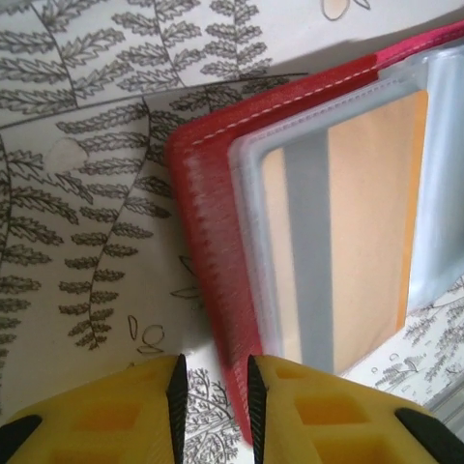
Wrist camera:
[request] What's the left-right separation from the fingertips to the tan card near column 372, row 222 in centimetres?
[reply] 4 to the right
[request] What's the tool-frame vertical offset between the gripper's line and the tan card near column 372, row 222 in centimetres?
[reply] 3 up
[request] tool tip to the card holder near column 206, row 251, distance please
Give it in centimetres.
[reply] 3
